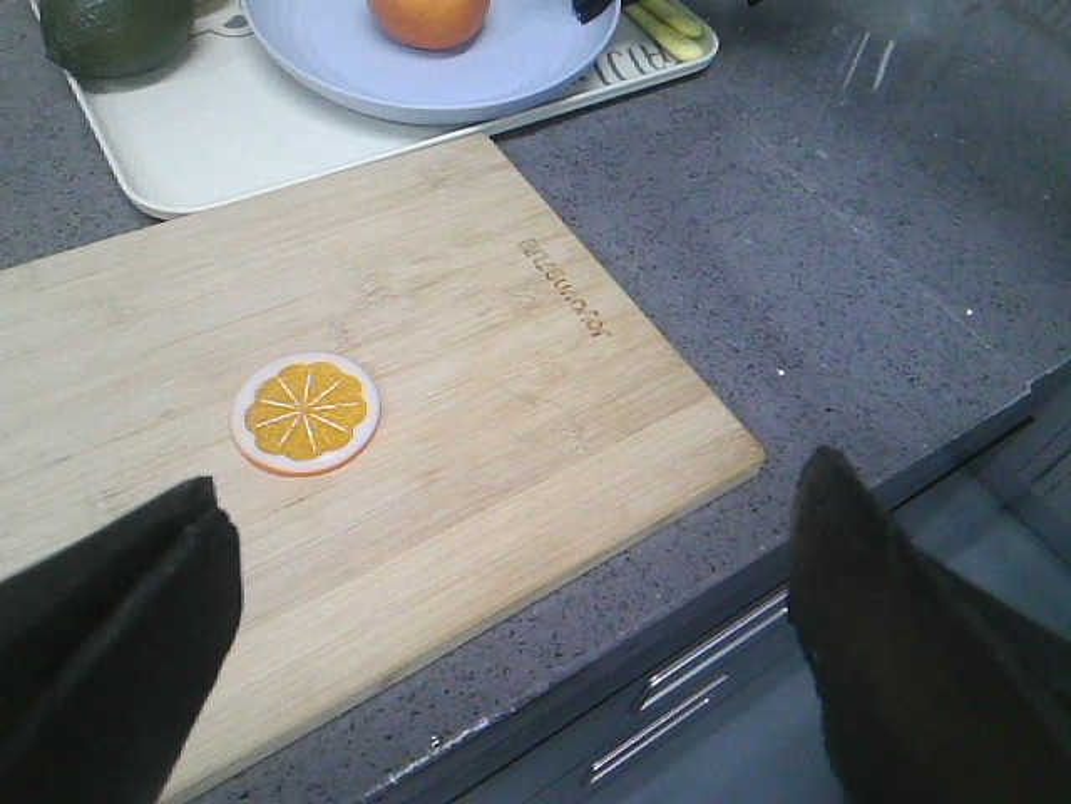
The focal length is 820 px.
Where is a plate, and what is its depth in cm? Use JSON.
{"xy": [532, 46], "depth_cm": 53.2}
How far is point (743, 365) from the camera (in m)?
0.386
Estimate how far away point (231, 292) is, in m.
0.364
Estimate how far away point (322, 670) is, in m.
0.271
